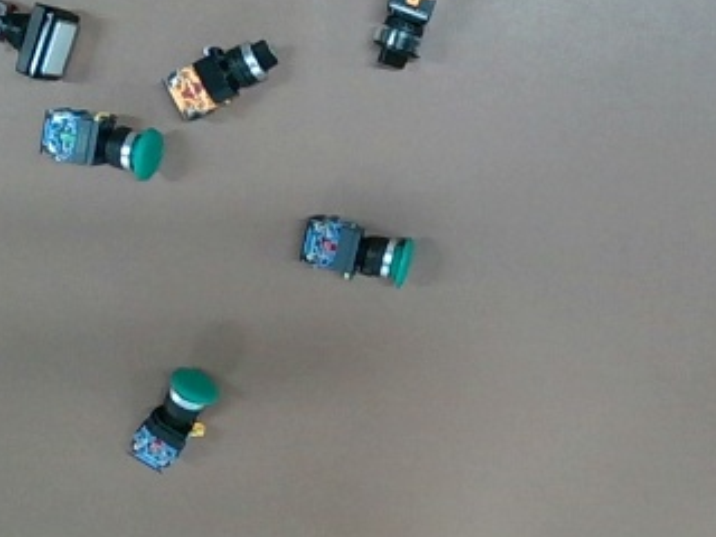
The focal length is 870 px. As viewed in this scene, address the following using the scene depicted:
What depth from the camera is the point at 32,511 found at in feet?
2.40

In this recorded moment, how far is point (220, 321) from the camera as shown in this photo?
679 mm

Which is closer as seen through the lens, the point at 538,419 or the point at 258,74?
the point at 258,74

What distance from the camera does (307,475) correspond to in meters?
0.70

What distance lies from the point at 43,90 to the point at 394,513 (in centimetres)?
42.2

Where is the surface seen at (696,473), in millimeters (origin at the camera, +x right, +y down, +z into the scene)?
(269, 163, 668)

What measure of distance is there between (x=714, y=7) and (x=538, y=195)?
0.595 feet

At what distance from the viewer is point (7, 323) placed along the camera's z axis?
27.42 inches

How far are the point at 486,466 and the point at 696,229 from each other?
24.6 centimetres

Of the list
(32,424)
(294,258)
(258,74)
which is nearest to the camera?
(258,74)

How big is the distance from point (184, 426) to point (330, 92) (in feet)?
0.91

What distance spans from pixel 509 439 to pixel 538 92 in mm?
269

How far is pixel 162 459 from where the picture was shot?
2.220ft

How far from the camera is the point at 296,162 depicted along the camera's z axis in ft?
2.11

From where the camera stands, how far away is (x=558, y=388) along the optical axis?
2.178 feet

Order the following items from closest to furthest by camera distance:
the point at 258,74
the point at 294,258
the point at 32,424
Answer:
the point at 258,74 < the point at 294,258 < the point at 32,424

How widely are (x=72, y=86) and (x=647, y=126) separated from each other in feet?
1.38

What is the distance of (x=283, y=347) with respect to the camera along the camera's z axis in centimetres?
67.9

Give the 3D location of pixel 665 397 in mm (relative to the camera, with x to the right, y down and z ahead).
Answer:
(239, 100, 657)

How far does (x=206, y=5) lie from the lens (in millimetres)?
626

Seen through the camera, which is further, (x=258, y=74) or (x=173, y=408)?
(x=173, y=408)

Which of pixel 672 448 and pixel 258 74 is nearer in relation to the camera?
pixel 258 74

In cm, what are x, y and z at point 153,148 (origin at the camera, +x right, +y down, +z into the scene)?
(-14.5, -8.6, 63.0)
